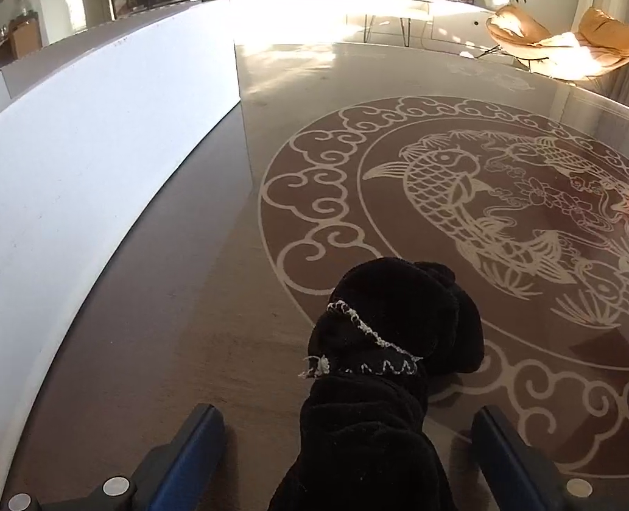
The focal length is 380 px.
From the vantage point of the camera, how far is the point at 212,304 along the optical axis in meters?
0.153

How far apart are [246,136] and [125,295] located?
14.7 centimetres

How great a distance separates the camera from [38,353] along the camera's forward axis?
0.126 metres

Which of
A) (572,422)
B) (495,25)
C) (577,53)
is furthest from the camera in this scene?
(495,25)

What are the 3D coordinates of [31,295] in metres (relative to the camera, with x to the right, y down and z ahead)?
(-0.118, 0.011, 0.123)

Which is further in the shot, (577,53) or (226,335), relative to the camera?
(577,53)

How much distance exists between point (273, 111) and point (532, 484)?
0.295 m

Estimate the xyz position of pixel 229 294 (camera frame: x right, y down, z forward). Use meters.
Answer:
(-0.036, 0.016, 0.156)

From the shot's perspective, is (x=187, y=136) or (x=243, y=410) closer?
(x=243, y=410)

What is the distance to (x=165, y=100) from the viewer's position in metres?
0.200

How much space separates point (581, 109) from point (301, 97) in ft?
1.067

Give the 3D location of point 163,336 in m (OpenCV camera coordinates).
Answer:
(-0.063, 0.031, 0.143)

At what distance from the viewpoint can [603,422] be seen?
0.102 m

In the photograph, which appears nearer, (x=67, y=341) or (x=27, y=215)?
(x=27, y=215)

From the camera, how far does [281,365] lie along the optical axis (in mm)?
131

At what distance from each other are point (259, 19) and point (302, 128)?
9.356 feet

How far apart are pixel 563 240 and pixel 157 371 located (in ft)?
0.685

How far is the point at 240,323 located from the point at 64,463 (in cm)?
9.4

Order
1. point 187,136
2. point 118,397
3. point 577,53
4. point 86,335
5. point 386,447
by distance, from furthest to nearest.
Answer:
point 577,53 > point 187,136 > point 86,335 > point 118,397 > point 386,447

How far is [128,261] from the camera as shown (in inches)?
6.94

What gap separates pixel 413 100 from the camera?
302 millimetres

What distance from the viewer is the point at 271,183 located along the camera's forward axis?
21.3 centimetres

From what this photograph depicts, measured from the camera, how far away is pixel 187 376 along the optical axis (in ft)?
0.426
